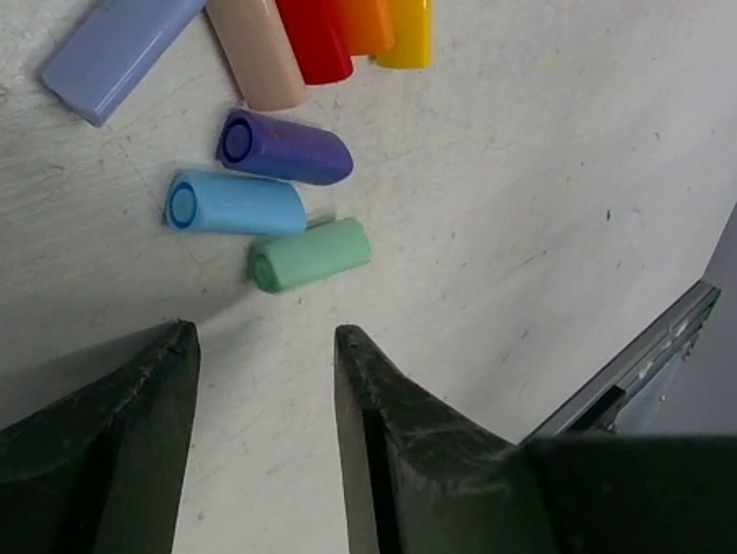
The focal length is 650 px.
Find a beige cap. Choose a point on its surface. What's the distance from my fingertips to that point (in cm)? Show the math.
Where the fingertips would meet: pixel (262, 337), depth ≈ 14.9 cm
Beige cap: pixel (244, 17), depth ≈ 11.5 cm
Ahead = object depth - fingertip depth = 11.5 - 14.9 = -3.4 cm
Right of the fingertips ≈ -0.2 cm
Down from the fingertips ≈ -6.1 cm
Distance = sqrt(ahead^2 + right^2 + down^2) = sqrt((-3.4)^2 + (-0.2)^2 + (-6.1)^2) = 7.0 cm
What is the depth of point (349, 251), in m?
0.167
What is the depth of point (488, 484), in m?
0.042
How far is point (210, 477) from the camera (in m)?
0.185
